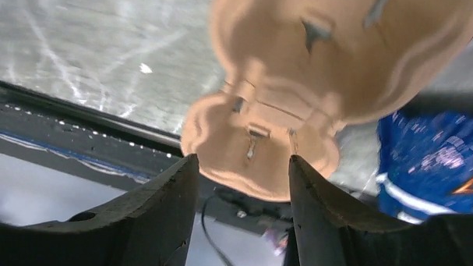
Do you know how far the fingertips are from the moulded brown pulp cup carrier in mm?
91 mm
